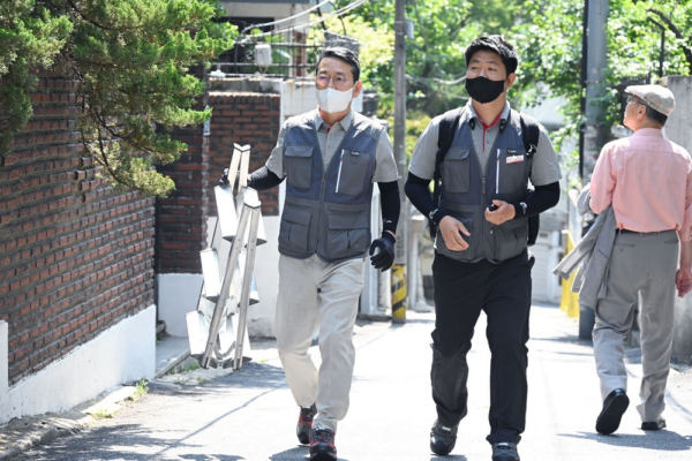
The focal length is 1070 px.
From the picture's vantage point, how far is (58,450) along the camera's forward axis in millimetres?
5621

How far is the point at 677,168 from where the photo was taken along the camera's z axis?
6090 millimetres

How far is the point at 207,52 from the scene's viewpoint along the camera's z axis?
6062mm

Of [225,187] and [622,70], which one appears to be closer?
[225,187]

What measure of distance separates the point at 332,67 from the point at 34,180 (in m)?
2.03

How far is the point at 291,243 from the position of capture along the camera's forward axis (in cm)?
533

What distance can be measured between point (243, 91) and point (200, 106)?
271 centimetres

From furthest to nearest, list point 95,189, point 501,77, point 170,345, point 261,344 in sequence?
1. point 261,344
2. point 170,345
3. point 95,189
4. point 501,77

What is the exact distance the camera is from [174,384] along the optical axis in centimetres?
893

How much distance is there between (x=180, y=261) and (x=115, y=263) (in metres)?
3.53

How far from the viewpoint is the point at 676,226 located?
6109 millimetres

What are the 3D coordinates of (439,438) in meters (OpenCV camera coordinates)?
(0.46, 1.02, 5.25)

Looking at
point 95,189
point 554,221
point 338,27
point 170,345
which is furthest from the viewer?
point 554,221

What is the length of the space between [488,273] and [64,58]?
2778mm

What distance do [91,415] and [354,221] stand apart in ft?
8.68

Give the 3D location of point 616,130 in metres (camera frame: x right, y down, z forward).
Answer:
(3.71, -1.37, 14.70)

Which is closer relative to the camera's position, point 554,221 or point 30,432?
point 30,432

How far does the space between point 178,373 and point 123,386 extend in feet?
5.47

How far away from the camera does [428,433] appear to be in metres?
5.99

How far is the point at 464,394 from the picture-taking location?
5258 mm

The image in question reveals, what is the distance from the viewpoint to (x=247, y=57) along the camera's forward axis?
55.8 feet

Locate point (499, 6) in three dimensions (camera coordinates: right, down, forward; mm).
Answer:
(5508, -8025, 38312)

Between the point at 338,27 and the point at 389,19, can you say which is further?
the point at 389,19
